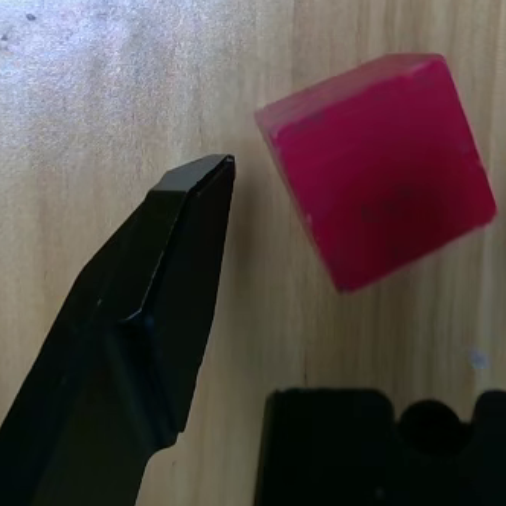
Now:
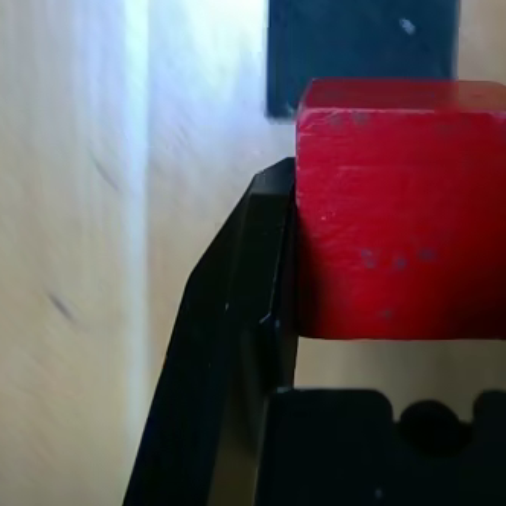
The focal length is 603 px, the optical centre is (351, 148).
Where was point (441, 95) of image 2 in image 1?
on the gripper
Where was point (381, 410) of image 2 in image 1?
on the gripper
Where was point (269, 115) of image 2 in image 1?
out of view
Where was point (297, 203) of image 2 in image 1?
on the gripper
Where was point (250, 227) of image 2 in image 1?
on the gripper
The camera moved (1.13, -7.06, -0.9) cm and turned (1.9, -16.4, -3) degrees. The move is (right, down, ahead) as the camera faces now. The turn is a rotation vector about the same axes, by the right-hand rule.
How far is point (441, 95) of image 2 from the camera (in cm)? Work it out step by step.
In image 1: it moves with the camera, so can't triangulate
Estimated depth ≈ 11.3 cm
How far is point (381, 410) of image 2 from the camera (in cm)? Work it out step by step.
In image 1: it moves with the camera, so can't triangulate
Estimated depth ≈ 6.1 cm
